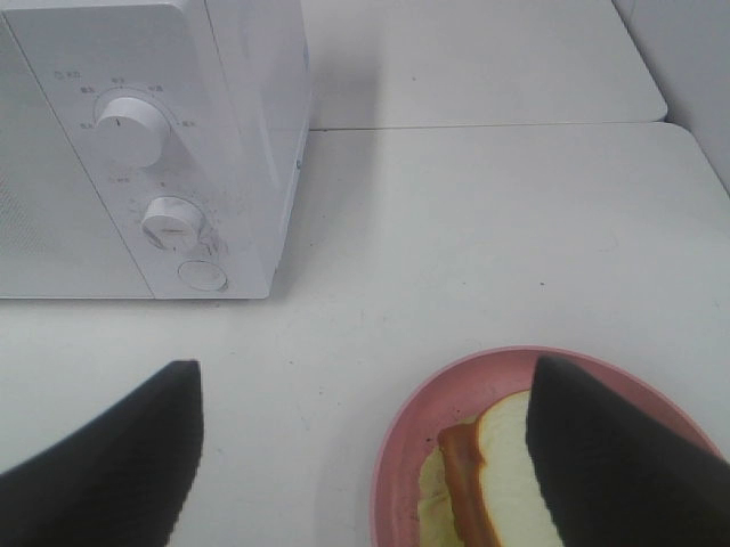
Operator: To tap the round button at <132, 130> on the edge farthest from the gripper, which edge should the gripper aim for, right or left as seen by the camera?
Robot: left
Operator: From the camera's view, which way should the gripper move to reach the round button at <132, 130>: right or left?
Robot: left
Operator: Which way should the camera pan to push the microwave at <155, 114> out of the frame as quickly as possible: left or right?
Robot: right
